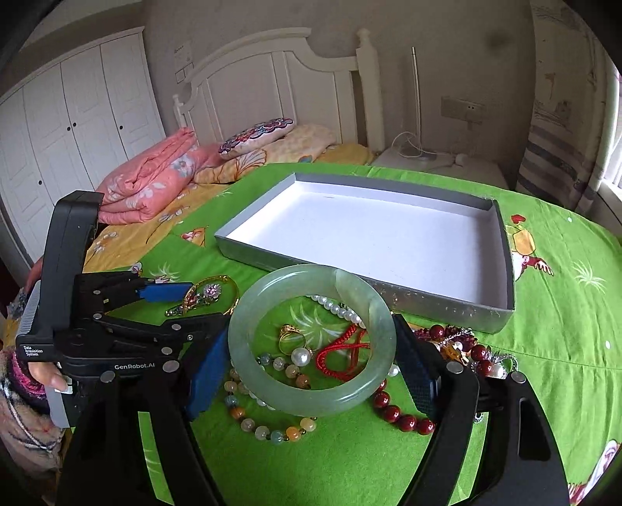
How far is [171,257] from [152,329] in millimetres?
195

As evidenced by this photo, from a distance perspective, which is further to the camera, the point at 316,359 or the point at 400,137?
the point at 400,137

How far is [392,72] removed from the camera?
743mm

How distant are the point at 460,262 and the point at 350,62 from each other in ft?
3.311

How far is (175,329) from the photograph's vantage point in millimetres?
144

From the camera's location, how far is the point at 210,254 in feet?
0.921

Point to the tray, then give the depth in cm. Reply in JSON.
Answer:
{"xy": [502, 248], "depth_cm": 17.8}

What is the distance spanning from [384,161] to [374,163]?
4.2 cm

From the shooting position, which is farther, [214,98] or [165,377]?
[214,98]

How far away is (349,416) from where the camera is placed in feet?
0.415

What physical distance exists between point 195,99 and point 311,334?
1.820 m

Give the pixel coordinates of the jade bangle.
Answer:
(311, 338)

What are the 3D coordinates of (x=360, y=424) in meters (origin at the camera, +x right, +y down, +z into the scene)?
(0.029, 0.104, 0.121)

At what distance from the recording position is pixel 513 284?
13.5cm

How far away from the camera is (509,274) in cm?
14.7

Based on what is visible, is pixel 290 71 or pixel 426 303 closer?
pixel 426 303

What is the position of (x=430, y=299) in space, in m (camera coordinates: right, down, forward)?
(0.083, 0.030, 0.153)

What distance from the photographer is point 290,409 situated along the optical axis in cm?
8.0

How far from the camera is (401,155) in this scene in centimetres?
85.1
